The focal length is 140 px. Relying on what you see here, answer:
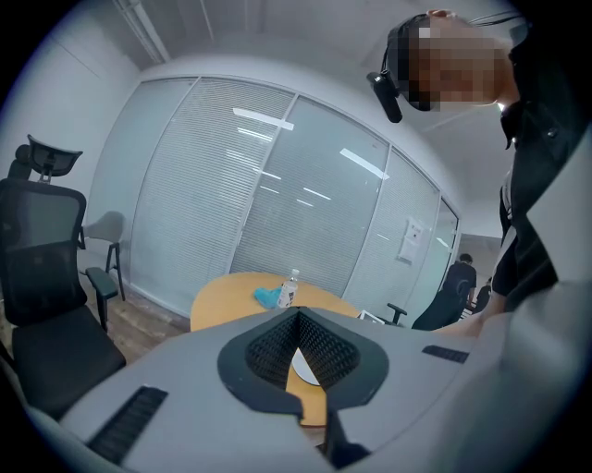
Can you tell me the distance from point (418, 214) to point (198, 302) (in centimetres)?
213.3

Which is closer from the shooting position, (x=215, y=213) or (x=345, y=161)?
(x=215, y=213)

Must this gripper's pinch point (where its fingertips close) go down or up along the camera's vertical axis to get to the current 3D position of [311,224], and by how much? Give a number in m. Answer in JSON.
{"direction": "up", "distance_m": 0.150}

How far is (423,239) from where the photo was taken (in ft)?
4.627

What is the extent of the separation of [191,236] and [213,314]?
0.844 m

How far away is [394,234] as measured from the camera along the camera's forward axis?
131.0 cm

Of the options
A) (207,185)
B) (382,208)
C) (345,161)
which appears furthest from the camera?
(382,208)

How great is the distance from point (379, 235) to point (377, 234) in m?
0.027

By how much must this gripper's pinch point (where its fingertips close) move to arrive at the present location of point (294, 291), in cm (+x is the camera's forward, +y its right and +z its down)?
(47.3, -1.5, 18.6)

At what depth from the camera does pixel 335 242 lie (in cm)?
120.3

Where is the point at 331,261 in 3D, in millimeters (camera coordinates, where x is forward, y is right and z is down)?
(1216, 316, 228)

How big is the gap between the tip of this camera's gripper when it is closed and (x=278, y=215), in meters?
1.025

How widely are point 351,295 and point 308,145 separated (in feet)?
4.803

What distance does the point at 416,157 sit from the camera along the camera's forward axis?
1301 mm

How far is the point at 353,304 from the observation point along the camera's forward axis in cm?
130.8

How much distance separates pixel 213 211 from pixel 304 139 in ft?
3.218

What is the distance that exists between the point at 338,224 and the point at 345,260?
0.344 metres

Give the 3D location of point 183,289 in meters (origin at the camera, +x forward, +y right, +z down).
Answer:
(1.031, -1.030, 0.488)

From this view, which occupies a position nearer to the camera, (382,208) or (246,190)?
(246,190)

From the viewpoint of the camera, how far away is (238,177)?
3.336 feet

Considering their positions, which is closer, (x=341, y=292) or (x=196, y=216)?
(x=196, y=216)

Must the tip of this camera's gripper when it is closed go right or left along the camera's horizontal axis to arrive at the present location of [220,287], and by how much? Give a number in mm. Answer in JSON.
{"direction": "left", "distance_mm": 391}

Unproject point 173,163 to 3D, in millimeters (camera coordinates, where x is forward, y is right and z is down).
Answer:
(895, -1062, -631)

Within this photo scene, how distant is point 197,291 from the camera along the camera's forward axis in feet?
3.470

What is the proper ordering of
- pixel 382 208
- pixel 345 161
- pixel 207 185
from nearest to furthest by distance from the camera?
pixel 207 185 → pixel 345 161 → pixel 382 208

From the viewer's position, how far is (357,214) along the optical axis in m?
1.213

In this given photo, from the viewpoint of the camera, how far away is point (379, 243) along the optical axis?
128.6 centimetres
